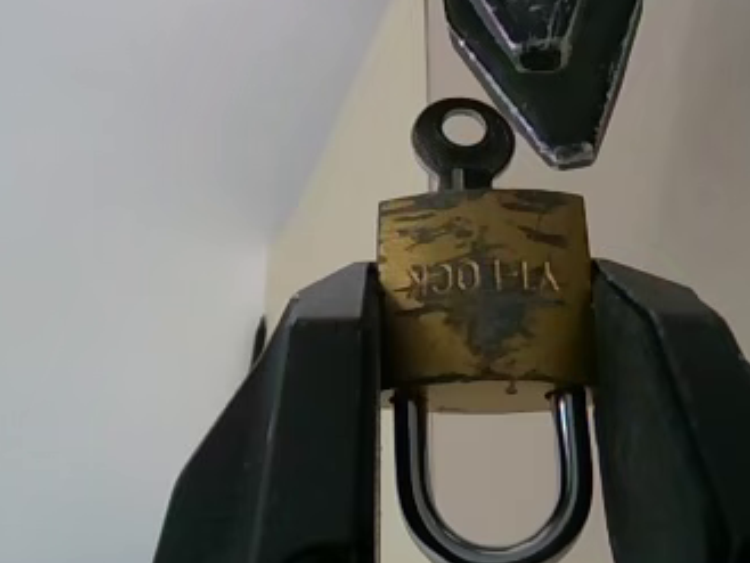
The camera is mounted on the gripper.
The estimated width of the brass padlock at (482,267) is 1in.
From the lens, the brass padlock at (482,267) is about 4in away.
